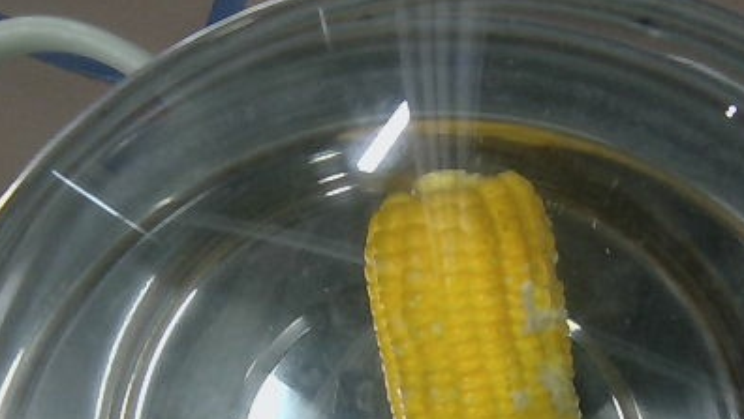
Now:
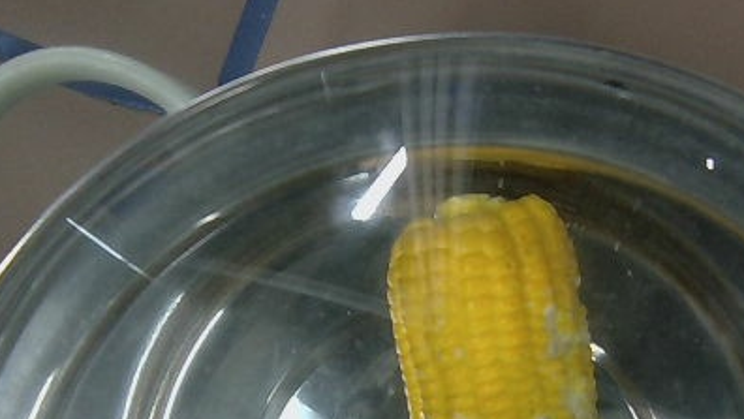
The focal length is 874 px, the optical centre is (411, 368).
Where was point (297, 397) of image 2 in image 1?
[275, 375]
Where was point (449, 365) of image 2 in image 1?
[427, 341]
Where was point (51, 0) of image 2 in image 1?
out of view
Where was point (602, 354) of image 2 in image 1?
[578, 330]
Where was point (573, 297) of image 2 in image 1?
[551, 274]
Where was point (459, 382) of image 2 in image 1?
[436, 358]
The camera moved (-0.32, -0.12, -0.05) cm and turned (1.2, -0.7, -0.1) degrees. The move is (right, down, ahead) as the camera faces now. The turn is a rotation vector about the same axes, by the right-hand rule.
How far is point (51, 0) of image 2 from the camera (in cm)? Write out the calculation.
Same point in image 1: out of view, so can't triangulate
Depth ≈ 30.0 cm
